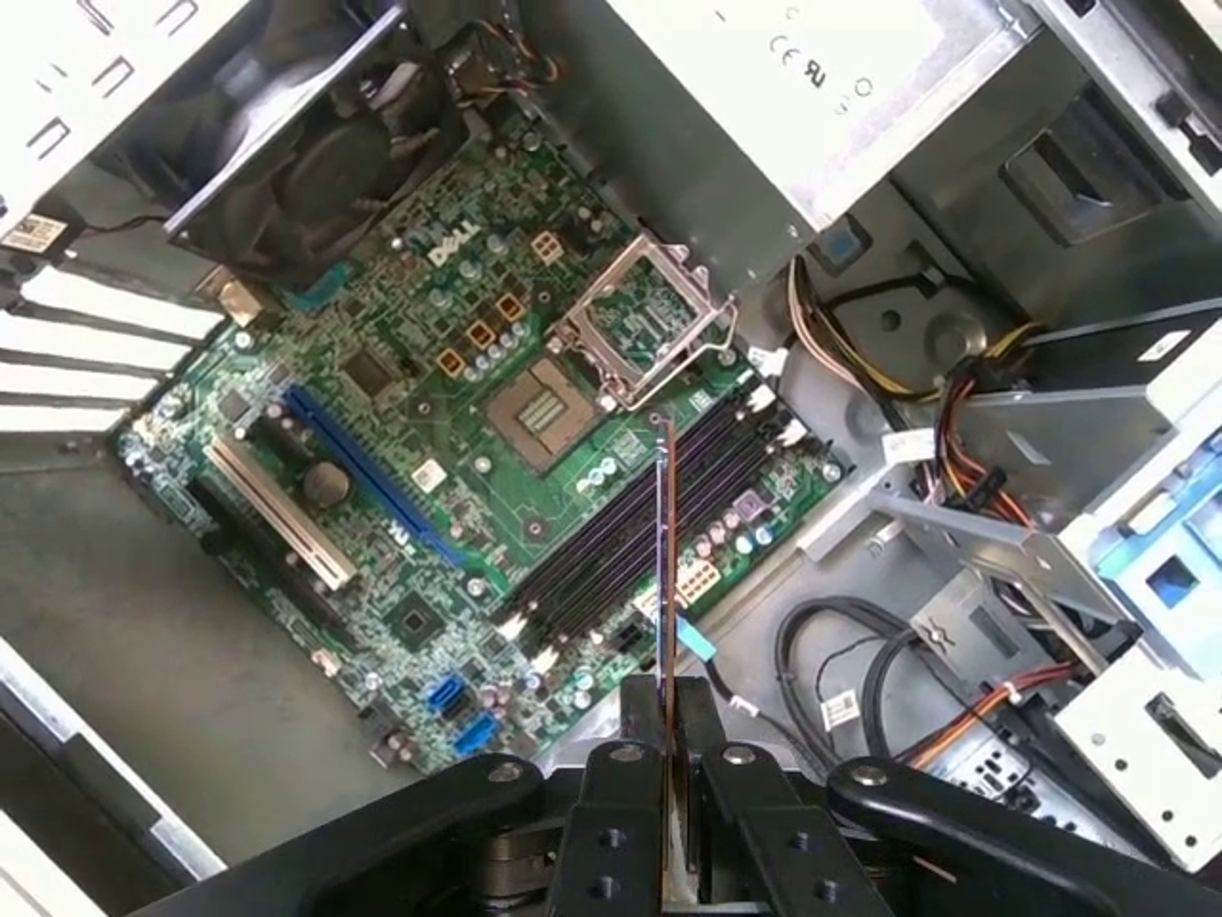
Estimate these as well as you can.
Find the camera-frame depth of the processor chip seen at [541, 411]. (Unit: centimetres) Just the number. 34.6
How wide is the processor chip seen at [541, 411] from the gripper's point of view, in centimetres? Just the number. 4.0
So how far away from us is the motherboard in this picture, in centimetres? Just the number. 34.8
